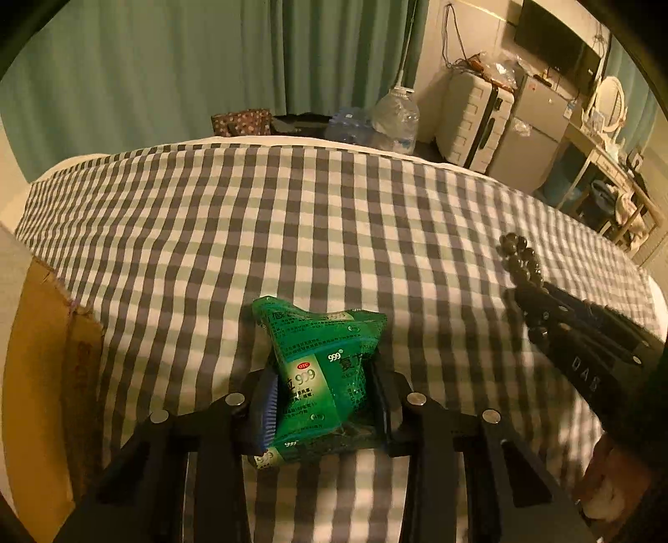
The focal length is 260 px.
Q: What's the depth to the checked cloth at [251, 217]? Use cm.
A: About 14.4 centimeters
Q: the depth at the spot at [450, 478]? Use cm.
A: About 4.5 centimeters
Q: How far does the camera sit from the green medicine packet at [322, 367]? Use cm.
A: About 9.6 centimeters
Q: Camera distance of the spot at [350, 497]? Use cm.
A: About 8.0 centimeters
